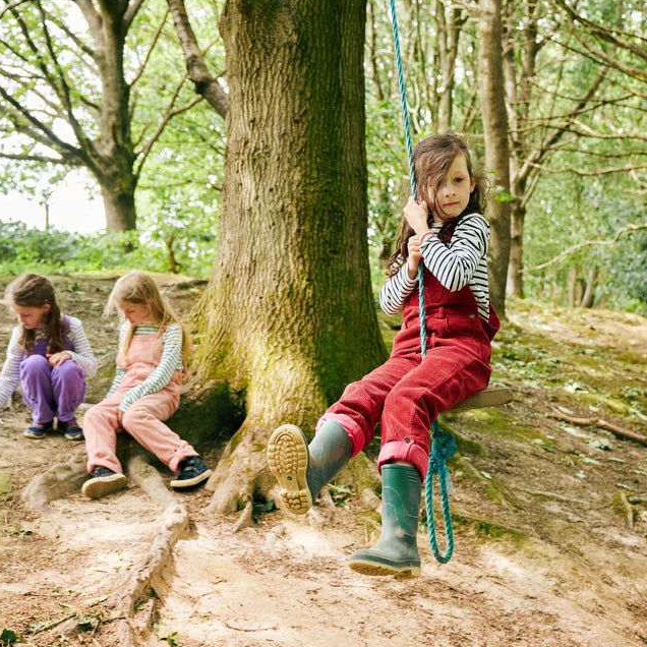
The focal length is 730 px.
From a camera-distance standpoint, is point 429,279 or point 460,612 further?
point 460,612

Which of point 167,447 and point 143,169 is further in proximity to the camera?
point 143,169

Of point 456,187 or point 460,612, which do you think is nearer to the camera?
point 456,187

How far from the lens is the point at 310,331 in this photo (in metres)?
4.52

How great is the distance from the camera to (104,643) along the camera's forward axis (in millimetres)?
2741

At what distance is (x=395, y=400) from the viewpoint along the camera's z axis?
2689mm

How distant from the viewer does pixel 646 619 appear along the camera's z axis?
12.8 feet

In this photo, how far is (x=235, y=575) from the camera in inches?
139

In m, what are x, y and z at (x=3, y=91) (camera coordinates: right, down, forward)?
(-5.36, -3.89, 12.32)

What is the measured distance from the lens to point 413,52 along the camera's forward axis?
52.9ft

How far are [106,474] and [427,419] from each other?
2429 millimetres

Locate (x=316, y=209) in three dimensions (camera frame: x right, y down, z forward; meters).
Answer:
(-0.04, -0.71, 4.53)

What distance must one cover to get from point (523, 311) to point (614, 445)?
615 cm

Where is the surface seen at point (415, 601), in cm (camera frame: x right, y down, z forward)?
(46, 139, 364)

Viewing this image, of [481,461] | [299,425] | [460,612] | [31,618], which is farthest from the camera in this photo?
[481,461]

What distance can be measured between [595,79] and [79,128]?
1002 centimetres

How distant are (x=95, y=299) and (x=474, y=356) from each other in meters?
6.38

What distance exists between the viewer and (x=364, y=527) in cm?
407

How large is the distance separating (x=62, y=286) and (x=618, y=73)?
12.6m

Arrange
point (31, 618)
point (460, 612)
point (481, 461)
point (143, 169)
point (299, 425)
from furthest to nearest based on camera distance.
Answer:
point (143, 169), point (481, 461), point (299, 425), point (460, 612), point (31, 618)

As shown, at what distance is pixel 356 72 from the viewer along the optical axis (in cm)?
476

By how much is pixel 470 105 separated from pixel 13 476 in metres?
13.8

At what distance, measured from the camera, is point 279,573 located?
11.9 ft
